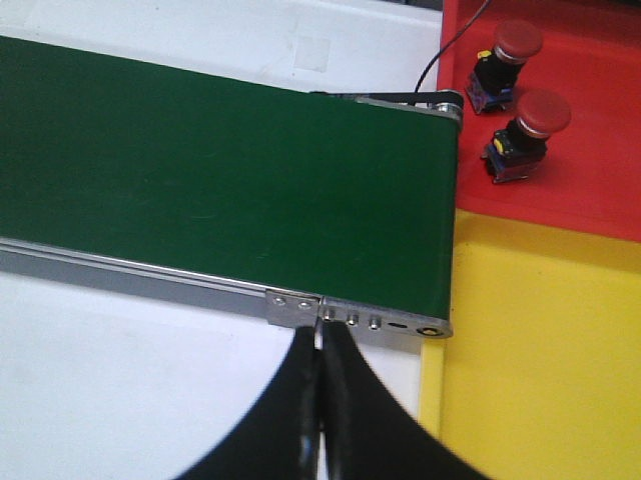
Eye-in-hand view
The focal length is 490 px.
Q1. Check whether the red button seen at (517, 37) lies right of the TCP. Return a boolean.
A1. True

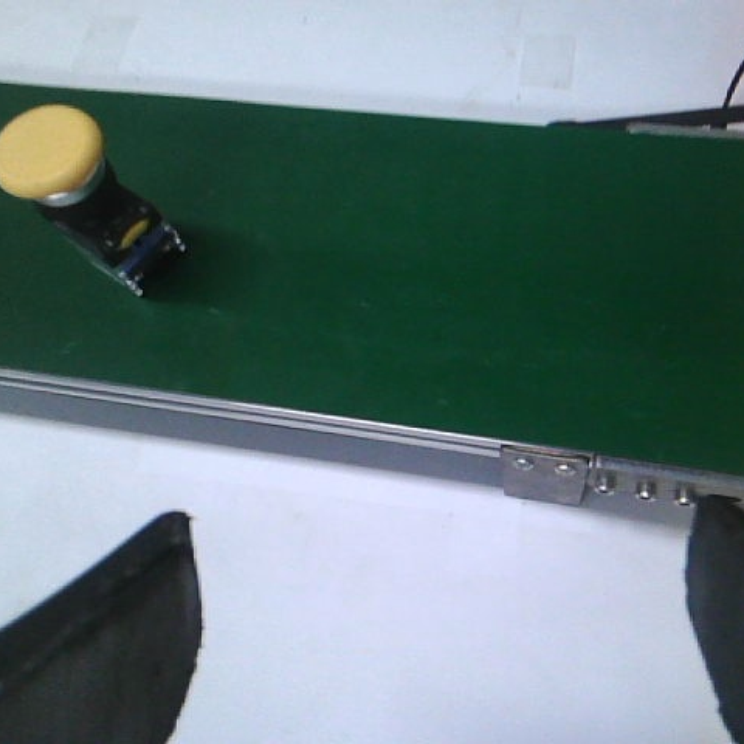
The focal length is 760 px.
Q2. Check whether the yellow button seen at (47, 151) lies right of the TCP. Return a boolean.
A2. False

